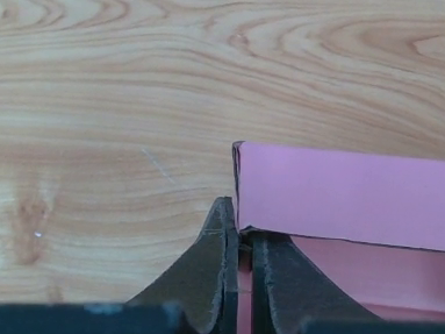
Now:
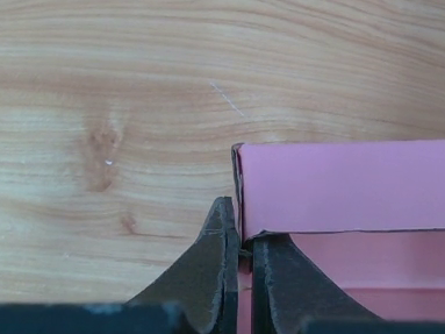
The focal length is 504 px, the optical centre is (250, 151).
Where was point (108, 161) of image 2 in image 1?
[37, 233]
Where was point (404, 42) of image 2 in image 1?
[342, 102]
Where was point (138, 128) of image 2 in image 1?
[68, 198]
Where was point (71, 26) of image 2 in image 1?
[5, 91]
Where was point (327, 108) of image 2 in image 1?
hidden
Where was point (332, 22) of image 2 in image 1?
[268, 82]
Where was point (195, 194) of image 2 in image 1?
[123, 268]
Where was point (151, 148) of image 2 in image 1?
[81, 219]
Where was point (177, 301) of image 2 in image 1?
on the gripper
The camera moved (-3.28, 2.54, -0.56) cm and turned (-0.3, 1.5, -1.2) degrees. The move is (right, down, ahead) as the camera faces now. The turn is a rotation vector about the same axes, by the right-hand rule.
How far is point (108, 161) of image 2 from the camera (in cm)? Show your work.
Same point in image 1: (37, 233)
Lens distortion: small
Corrected for the turn = (37, 233) rotated by (0.3, -1.5, 1.2) degrees = (20, 227)
Parallax in x = 20 - 108 = -88 px
Pixels from centre = 20 - 250 = -230 px
Depth = (focal length * move right - pixels from centre * move ahead) / parallax = (504 * (-3.28) - (-230) * (-0.56)) / (-88) = (-1653.12 - 128.8) / (-88) = -1781.92 / (-88) = 20.2 cm
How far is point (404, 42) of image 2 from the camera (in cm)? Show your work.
Same point in image 1: (342, 102)
Lens distortion: small
Corrected for the turn = (342, 102) rotated by (0.3, -1.5, 1.2) degrees = (329, 101)
Parallax in x = 329 - 404 = -75 px
Pixels from centre = 329 - 250 = 79 px
Depth = (focal length * move right - pixels from centre * move ahead) / parallax = (504 * (-3.28) - 79 * (-0.56)) / (-75) = (-1653.12 - (-44.24)) / (-75) = -1608.88 / (-75) = 21.5 cm
